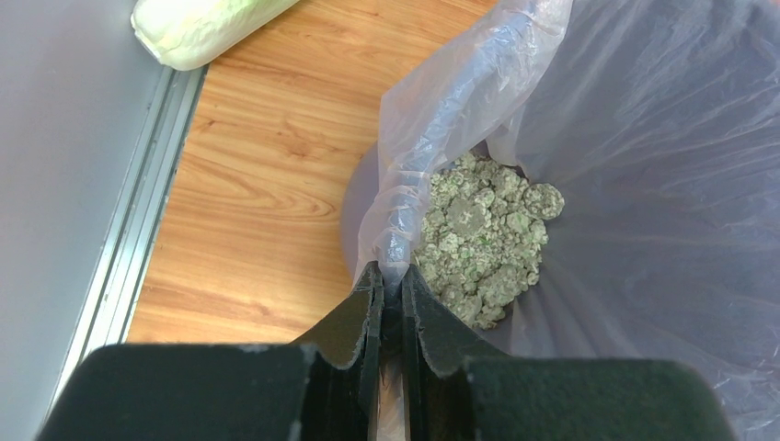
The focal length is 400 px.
- You're trying to reach the plastic bag near (643, 128). Move left or right?
- Right
- how far r the fingers from the pale green vegetable near (188, 29)
Answer in centimetres. A rough figure will do. Don't use digits.
- Thirty-four centimetres
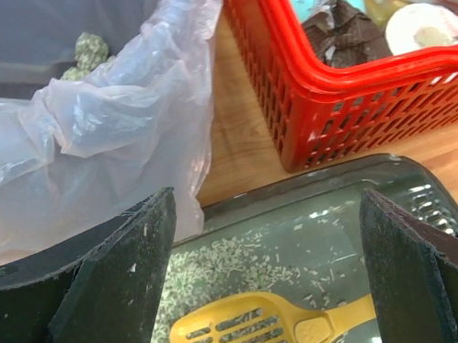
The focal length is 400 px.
- You're trying to reach the yellow slotted scoop near (250, 330). Move left or right?
- Left
- how far r the fingers from the red basket near (364, 108)
Answer in centimetres. A rough figure will do. Don't use digits.
- Eighteen centimetres
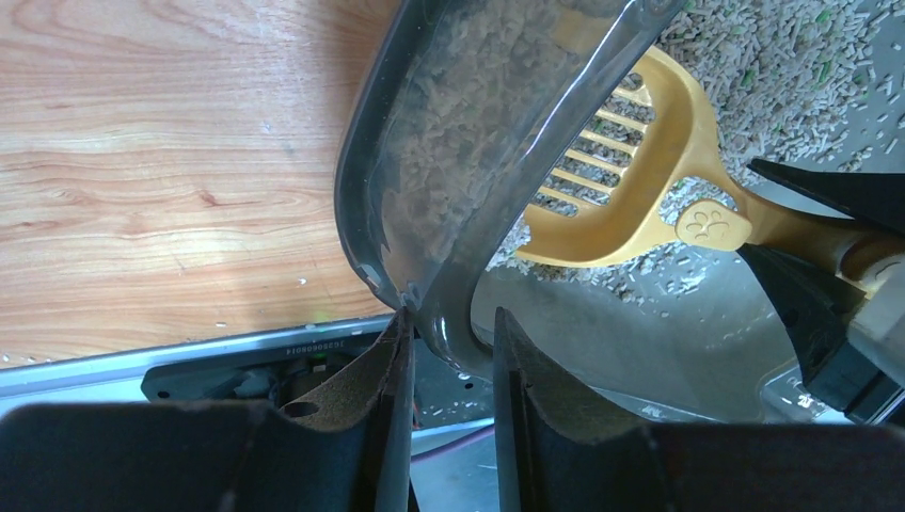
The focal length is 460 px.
- You're trying to reach the yellow slotted plastic scoop near (594, 239). Move left or right?
- Right
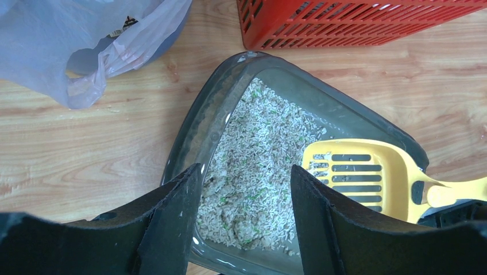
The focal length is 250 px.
- You're trying to reach the yellow slotted plastic scoop near (364, 167). Move left or right?
- Right
